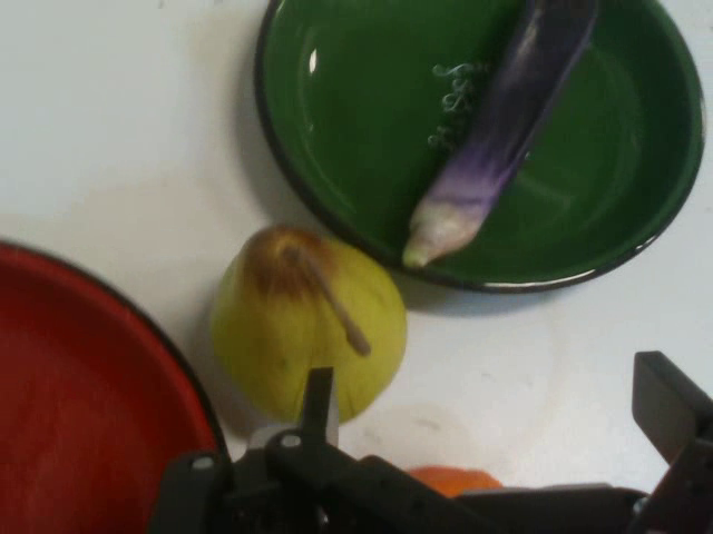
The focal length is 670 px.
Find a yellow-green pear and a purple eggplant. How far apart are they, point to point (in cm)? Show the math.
Yellow-green pear: at (306, 323), depth ≈ 22.4 cm
Purple eggplant: at (501, 145), depth ≈ 31.2 cm
Difference across the image ≈ 11.2 cm
Depth difference = 31.2 - 22.4 = 8.8 cm
Distance = √(difference across the image² + depth difference²) = √(11.2² + 8.8²) = 14.2 cm
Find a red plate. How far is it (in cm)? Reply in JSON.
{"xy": [79, 422], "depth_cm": 27.6}
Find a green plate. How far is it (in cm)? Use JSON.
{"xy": [334, 134], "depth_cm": 34.0}
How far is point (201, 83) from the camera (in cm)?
34.4
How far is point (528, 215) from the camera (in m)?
0.337
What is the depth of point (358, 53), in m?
0.358
